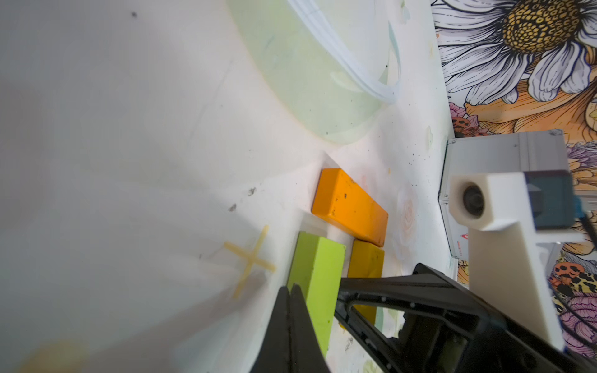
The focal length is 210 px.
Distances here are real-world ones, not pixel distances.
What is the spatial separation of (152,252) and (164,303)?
0.017 metres

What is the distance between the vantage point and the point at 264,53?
0.326 ft

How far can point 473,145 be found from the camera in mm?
426

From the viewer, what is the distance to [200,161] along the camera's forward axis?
7.9 centimetres

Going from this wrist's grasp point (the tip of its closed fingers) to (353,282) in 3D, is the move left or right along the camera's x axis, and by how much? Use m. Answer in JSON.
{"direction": "right", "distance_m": 0.041}

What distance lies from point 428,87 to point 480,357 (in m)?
0.343

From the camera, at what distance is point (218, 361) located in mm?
85

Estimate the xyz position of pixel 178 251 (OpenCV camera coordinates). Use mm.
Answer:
(-40, 24, 74)

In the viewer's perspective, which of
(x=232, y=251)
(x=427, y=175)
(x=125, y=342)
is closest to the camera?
(x=125, y=342)

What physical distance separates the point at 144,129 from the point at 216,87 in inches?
1.20

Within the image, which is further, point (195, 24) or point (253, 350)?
point (253, 350)

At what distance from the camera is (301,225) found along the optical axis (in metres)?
0.120

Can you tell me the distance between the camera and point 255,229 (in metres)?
0.097

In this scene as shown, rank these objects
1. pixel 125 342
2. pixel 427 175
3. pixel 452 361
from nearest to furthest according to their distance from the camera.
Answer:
pixel 125 342
pixel 452 361
pixel 427 175

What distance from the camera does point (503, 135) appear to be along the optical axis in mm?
402

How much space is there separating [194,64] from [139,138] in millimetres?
32

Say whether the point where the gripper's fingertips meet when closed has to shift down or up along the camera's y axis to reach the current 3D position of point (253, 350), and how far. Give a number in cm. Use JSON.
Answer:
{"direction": "down", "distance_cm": 2.4}

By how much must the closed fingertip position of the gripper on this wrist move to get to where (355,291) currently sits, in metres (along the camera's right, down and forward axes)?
(0.040, 0.016, 0.039)

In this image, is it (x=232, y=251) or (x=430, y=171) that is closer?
(x=232, y=251)

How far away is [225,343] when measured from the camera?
0.287ft

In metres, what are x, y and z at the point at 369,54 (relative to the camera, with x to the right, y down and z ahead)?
(0.067, -0.102, 0.181)

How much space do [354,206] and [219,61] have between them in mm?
106

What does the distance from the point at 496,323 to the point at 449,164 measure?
40.1cm

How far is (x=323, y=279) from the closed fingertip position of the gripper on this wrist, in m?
0.025

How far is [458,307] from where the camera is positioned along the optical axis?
0.380 feet

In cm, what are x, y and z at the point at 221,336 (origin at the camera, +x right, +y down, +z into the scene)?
(-2.9, 6.0, 8.6)

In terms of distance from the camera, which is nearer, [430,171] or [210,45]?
[210,45]
